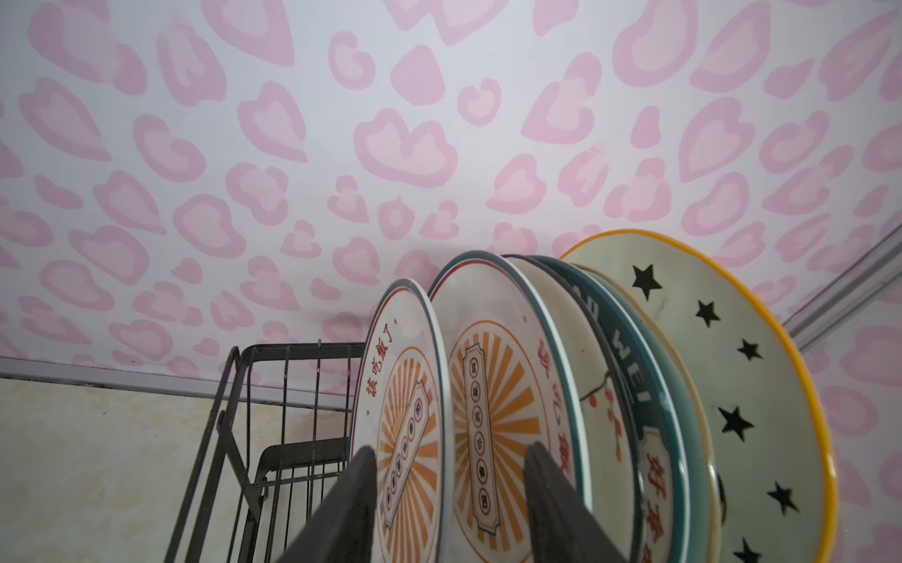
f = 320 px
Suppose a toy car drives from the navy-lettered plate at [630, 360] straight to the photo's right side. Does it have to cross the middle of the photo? No
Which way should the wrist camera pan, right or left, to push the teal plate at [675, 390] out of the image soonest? Left
